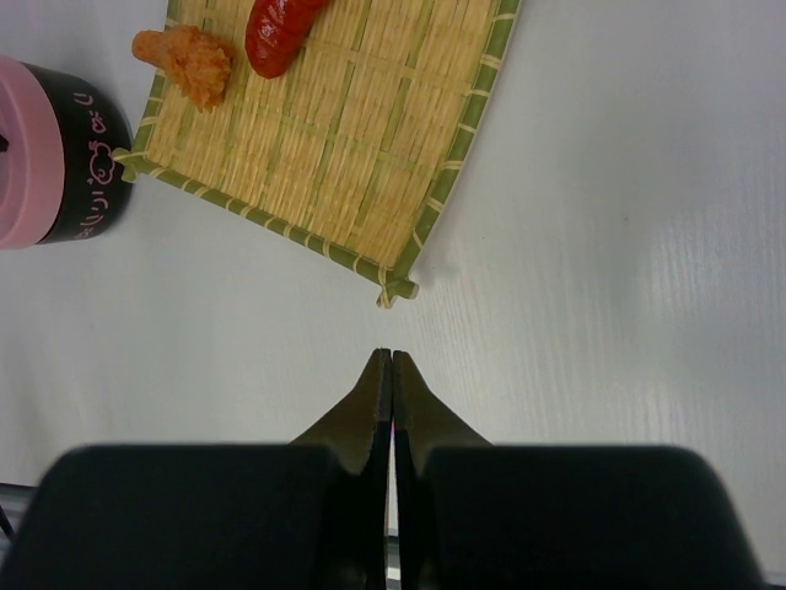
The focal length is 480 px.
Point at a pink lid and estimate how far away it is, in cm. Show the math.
Location: (33, 160)
Endpoints: (32, 74), (32, 243)
Apparent span = 243 - 74 = 169 px
Actual span ~ 10.1 cm
Distance = focal length * actual span / apparent span = 480 * 10.1 / 169 = 28.7 cm
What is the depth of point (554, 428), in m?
0.25
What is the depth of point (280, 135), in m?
0.28
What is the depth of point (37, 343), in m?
0.44
